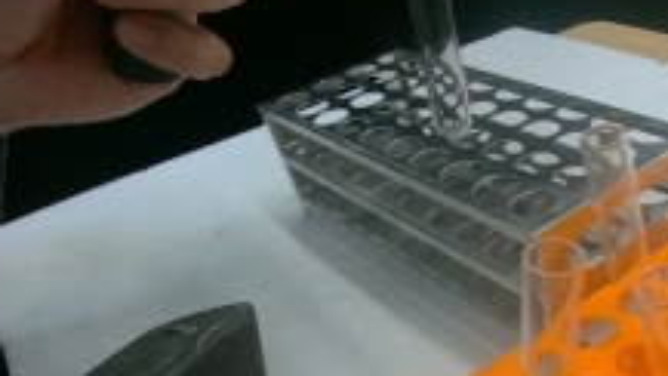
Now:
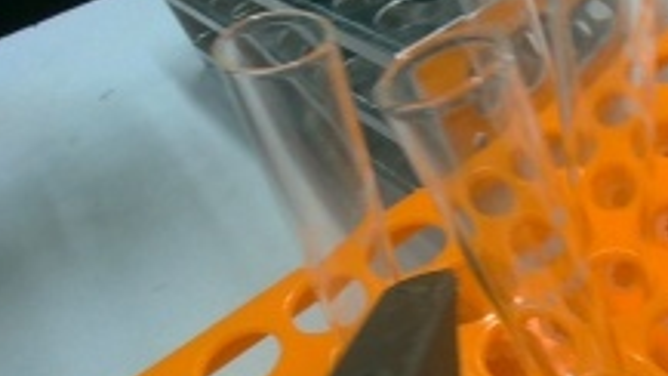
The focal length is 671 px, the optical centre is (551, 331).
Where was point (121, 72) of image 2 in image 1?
[229, 214]
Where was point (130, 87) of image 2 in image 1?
[240, 228]
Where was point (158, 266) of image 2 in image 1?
[293, 375]
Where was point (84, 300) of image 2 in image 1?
out of view
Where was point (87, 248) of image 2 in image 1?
hidden
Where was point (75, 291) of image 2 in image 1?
out of view
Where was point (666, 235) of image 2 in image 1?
out of view
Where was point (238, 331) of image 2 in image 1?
out of view
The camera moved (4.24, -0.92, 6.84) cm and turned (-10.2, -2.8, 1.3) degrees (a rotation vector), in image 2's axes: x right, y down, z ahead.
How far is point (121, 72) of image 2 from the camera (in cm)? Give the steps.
Match in image 1: (229, 214)
Lens distortion: small
Corrected for the turn = (229, 214) rotated by (10.2, 2.8, -1.3) degrees = (251, 97)
Parallax in x = 251 - 121 = 130 px
Pixels from centre = 251 - 551 = -300 px
Depth = (focal length · move right - pixels from centre · move ahead) / parallax = (671 · 4.24 - (-300) · 6.84) / 130 = (2845.04 - (-2052)) / 130 = 4897.04 / 130 = 37.7 cm
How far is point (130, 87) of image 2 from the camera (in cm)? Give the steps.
Match in image 1: (240, 228)
Lens distortion: small
Corrected for the turn = (240, 228) rotated by (10.2, 2.8, -1.3) degrees = (263, 112)
Parallax in x = 263 - 130 = 133 px
Pixels from centre = 263 - 551 = -288 px
Depth = (focal length · move right - pixels from centre · move ahead) / parallax = (671 · 4.24 - (-288) · 6.84) / 133 = (2845.04 - (-1969.92)) / 133 = 4814.96 / 133 = 36.2 cm
